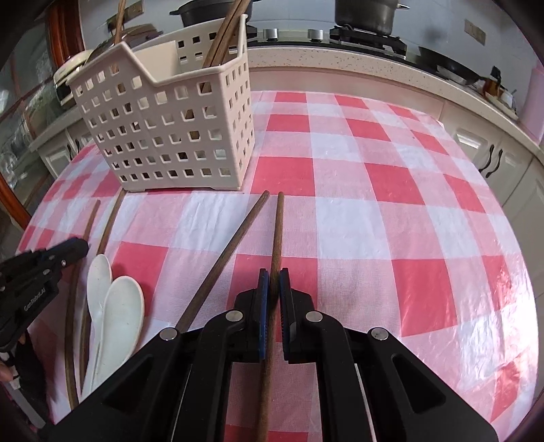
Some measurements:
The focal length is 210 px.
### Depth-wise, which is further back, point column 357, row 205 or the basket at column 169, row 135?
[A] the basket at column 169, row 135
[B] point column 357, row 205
[B]

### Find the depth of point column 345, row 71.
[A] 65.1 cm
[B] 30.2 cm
[B]

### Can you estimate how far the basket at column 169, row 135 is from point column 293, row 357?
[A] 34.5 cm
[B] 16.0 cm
[B]

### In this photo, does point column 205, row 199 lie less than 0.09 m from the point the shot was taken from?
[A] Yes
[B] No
[B]

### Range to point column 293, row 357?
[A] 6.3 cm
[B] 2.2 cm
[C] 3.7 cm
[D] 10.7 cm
[A]

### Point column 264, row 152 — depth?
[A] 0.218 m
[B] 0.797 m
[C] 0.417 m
[A]

